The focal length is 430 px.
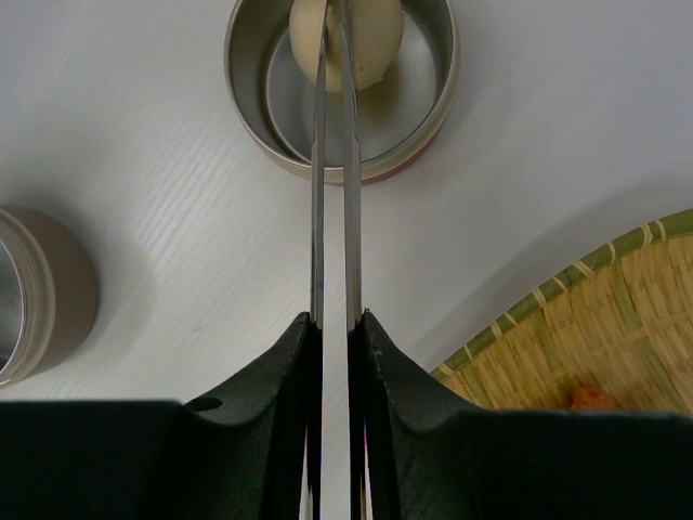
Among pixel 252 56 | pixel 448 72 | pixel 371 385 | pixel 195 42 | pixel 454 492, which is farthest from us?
pixel 195 42

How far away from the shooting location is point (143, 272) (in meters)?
0.278

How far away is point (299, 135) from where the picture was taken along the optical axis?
0.240 m

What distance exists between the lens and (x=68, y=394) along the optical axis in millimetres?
294

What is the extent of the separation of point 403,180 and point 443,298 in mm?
72

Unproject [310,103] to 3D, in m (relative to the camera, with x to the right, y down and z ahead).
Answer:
(-0.020, -0.090, 0.239)

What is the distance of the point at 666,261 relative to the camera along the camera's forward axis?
207mm

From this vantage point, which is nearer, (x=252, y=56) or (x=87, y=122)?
(x=252, y=56)

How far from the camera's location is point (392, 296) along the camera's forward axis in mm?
252

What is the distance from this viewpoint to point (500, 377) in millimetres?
224

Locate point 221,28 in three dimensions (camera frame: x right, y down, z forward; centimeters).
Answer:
(-7.7, -14.5, 25.9)

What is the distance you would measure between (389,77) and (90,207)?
8.33 inches

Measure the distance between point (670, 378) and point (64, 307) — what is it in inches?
13.62

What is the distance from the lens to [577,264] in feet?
0.660

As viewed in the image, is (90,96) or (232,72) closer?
(232,72)

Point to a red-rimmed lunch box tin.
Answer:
(433, 98)

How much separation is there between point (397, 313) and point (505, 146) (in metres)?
0.112

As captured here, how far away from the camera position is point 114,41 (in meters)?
0.271
